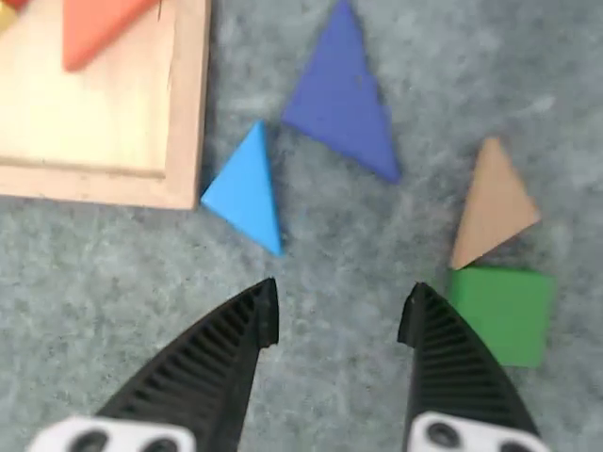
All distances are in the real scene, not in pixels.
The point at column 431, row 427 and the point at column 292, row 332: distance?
0.089 metres.
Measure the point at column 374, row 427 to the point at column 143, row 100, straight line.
0.146 metres.
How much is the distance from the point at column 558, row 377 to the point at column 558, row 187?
0.072 metres.
